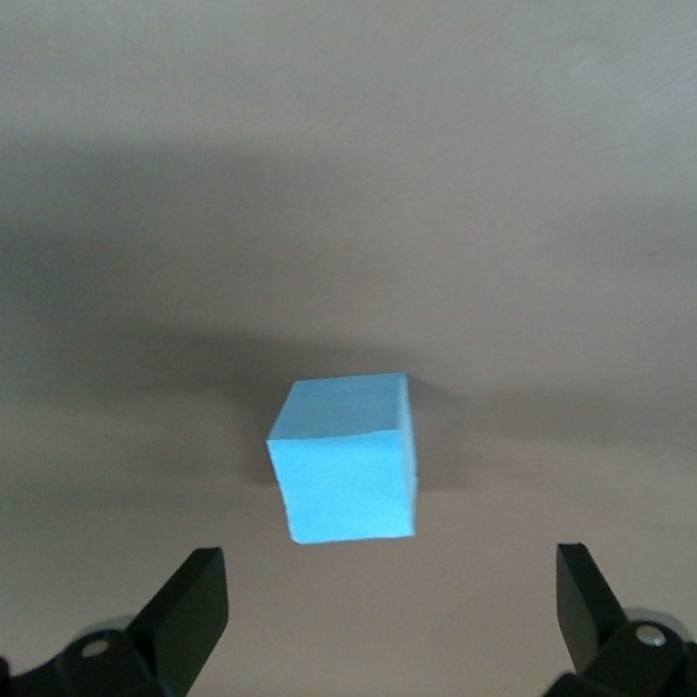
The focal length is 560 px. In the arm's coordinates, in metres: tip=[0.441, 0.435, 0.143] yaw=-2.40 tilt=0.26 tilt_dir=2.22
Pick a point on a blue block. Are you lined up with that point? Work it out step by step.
Blue block: at (343, 459)
Where the gripper would land: (412, 358)
Gap right in the image ≈ -0.028 m
Gap up in the image ≈ -0.017 m
Image right, in the arm's axes = (cos(yaw), sin(yaw)) = (cos(-2.40), sin(-2.40)) = (-0.737, -0.675)
Image up, in the arm's axes = (-sin(yaw), cos(yaw)) = (0.675, -0.737)
Move = gap right × image right + gap up × image up = -0.028 × (-0.737, -0.675) + (-0.017) × (0.675, -0.737) = (0.009, 0.031) m
Goal = tip + move = (0.441, 0.435) + (0.009, 0.031) = (0.450, 0.466) m
Length of the move = √(0.009² + 0.031²) = 0.032 m
Lined up (within 0.02 m)? 0.032 ≥ 0.02, so no
